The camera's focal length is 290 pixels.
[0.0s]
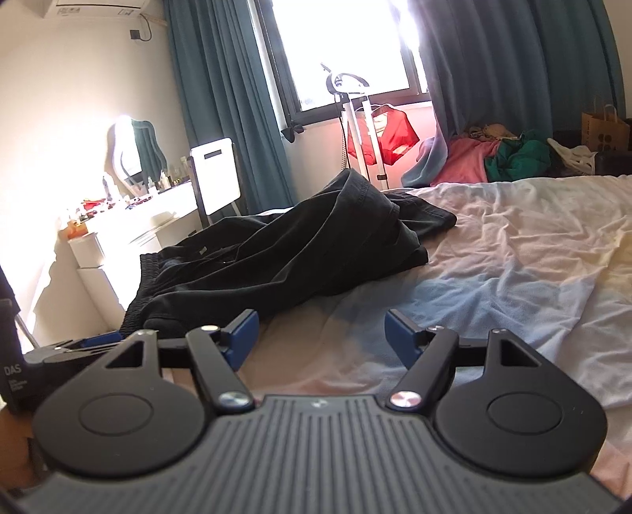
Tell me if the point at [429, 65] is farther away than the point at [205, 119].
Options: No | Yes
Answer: No
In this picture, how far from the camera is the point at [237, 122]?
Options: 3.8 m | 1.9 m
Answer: 1.9 m
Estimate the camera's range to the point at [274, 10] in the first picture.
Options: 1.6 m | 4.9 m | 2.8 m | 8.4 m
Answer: 1.6 m
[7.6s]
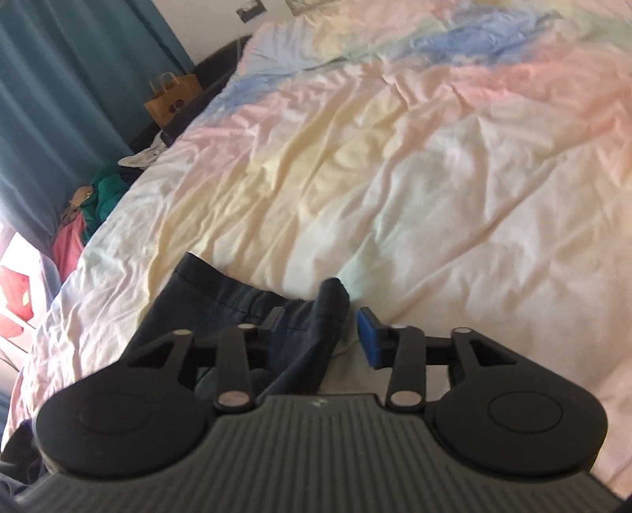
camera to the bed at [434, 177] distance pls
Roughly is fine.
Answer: 0.2 m.
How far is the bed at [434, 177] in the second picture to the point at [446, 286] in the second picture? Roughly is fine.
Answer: 0.1 m.
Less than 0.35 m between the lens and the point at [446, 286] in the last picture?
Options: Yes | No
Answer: Yes
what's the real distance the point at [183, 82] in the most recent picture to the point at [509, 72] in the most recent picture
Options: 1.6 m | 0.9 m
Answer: 1.6 m
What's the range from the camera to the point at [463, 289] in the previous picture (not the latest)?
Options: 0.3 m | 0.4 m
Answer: 0.4 m
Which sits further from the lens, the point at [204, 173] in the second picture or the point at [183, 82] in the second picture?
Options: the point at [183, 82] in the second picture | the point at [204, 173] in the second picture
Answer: the point at [183, 82] in the second picture
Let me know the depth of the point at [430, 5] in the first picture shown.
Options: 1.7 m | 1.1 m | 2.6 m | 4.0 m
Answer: 1.1 m
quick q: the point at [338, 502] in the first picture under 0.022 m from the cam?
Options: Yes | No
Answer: No
